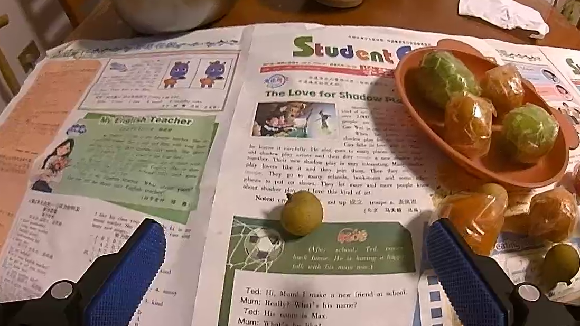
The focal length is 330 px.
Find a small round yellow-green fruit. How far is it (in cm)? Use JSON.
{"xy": [301, 216], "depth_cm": 16.3}
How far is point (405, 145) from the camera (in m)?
0.22
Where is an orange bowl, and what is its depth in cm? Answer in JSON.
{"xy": [548, 166], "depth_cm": 18.6}
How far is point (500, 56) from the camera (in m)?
0.30
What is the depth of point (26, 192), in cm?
18.0
